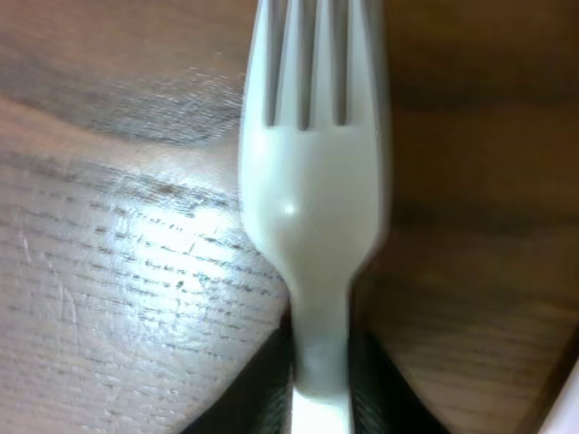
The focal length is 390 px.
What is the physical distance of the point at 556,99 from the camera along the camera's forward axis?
69mm

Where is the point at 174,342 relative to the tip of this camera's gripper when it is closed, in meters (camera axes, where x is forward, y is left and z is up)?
(0.009, 0.037, 0.002)

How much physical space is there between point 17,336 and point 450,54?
0.413ft

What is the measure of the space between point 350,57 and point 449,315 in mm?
62

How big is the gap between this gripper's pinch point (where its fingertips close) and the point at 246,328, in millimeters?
19

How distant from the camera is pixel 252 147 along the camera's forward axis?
0.078 metres

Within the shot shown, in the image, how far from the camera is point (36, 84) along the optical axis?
8.3 cm

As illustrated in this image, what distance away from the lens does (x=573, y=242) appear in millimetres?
79

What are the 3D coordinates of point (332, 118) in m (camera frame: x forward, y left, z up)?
(0.074, -0.008, 0.019)

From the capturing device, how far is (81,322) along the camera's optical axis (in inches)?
4.13

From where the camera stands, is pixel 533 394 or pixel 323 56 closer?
pixel 323 56

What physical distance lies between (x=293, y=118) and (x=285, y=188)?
0.014 m

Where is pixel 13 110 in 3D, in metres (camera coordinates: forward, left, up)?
(0.085, 0.057, 0.022)

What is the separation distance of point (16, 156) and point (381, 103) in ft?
0.259

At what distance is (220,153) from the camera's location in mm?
83

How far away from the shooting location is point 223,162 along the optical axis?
0.273ft

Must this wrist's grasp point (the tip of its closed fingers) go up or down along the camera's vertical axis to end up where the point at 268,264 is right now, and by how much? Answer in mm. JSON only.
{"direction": "up", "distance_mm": 23}

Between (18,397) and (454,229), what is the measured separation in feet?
0.425

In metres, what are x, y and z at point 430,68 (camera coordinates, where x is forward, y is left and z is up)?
(0.070, -0.026, 0.028)

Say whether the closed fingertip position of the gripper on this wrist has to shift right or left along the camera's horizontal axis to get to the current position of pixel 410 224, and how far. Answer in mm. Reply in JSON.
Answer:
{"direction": "right", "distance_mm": 19}

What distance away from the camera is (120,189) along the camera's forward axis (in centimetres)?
8.9

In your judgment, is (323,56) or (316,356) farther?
(316,356)

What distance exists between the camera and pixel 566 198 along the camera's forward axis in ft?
0.247
